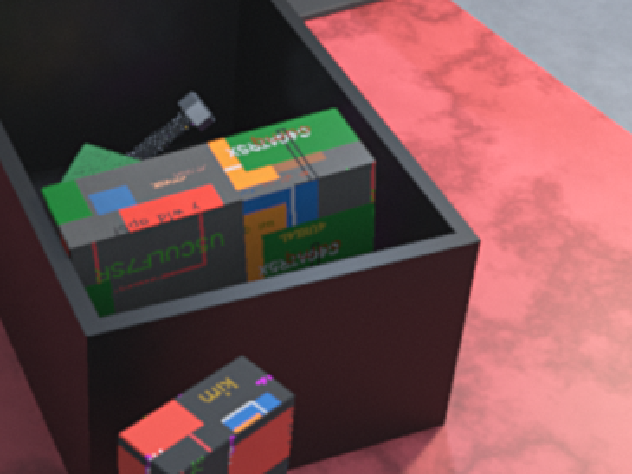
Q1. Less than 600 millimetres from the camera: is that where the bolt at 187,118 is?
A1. No

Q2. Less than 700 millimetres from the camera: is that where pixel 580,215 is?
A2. No

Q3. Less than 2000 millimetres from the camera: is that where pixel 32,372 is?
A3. Yes

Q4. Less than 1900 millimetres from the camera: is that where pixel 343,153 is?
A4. Yes

